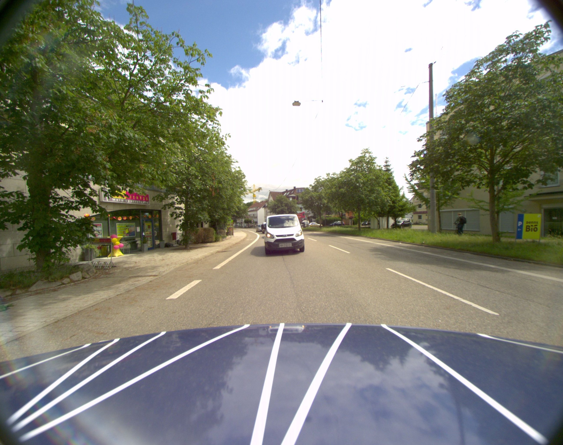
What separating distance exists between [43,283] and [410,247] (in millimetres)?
15754

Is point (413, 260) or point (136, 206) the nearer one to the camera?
point (413, 260)

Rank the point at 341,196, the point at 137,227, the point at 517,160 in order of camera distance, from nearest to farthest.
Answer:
the point at 517,160, the point at 137,227, the point at 341,196

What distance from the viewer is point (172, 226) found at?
1632cm

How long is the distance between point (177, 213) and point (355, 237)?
16616 mm

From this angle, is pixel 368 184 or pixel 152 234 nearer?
pixel 152 234

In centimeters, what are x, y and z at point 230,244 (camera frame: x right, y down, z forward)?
(-460, 176, 1729)

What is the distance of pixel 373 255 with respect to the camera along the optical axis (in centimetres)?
918

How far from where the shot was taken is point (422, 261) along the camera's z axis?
7.92 meters

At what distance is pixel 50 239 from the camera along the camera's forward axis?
5.54 metres

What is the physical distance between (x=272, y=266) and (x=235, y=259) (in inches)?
122

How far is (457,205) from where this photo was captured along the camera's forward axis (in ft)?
63.8

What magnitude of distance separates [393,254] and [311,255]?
3.85 metres

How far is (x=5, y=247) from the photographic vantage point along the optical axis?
301 inches

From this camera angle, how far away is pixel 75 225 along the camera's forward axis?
7140 millimetres

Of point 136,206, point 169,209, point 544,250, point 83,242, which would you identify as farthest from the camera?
point 169,209

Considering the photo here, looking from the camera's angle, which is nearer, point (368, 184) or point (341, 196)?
point (368, 184)

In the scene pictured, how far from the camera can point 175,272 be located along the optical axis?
772 centimetres

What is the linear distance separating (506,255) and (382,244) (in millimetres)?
6169

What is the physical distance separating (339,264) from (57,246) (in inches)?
364

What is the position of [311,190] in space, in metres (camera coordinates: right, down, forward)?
(5.00, -5.80, 33.97)

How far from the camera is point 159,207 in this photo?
14.9 meters

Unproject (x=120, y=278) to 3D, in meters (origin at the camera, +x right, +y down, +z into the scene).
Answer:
(-5.86, 1.95, 7.14)
